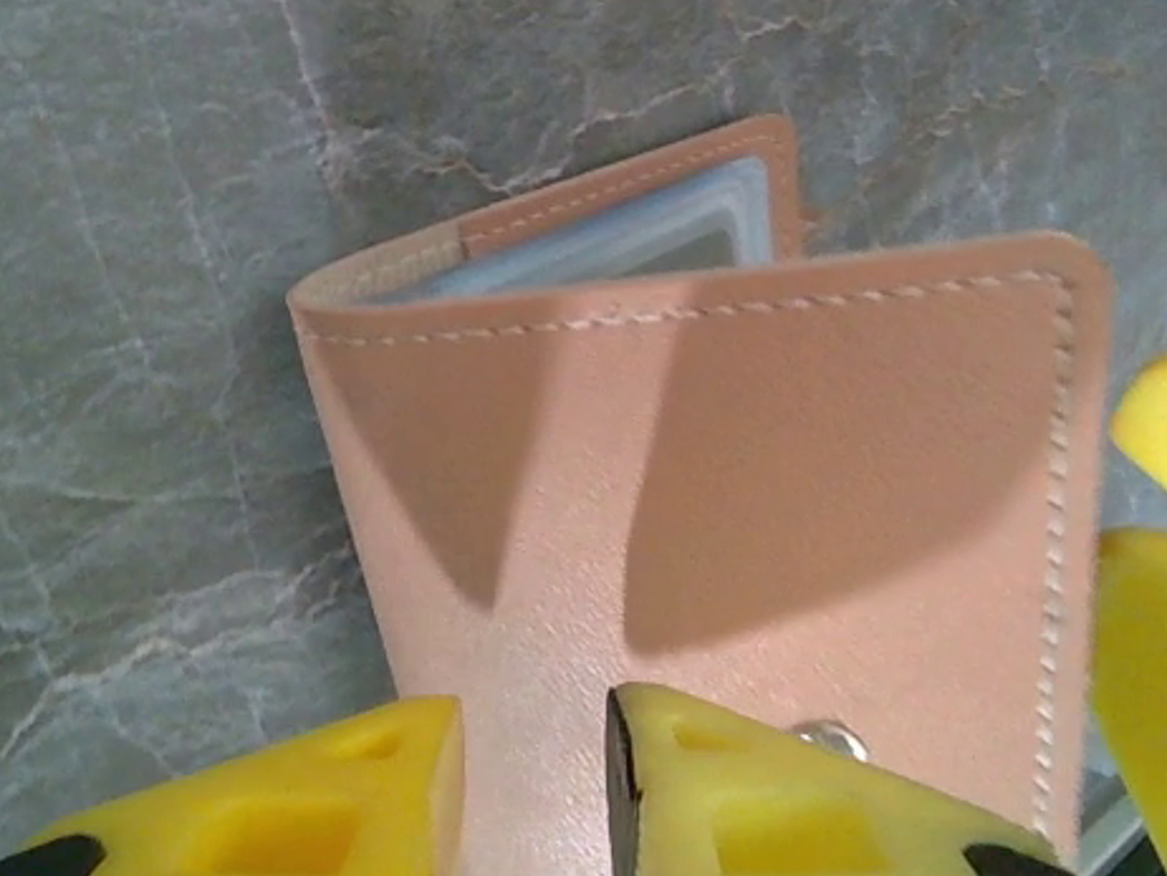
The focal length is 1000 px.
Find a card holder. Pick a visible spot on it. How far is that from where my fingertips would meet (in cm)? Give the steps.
Where the fingertips would meet: pixel (536, 741), depth ≈ 9.4 cm
Card holder: pixel (784, 491), depth ≈ 9.2 cm
Forward = object depth − fingertip depth = 9.2 − 9.4 = -0.2 cm
Right of the fingertips ≈ 2.3 cm
Down from the fingertips ≈ -2.4 cm
Distance = √(forward² + right² + down²) = √((-0.2)² + 2.3² + (-2.4)²) = 3.3 cm
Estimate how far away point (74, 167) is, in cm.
9.1
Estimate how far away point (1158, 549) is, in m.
0.108
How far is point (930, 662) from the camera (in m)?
0.097
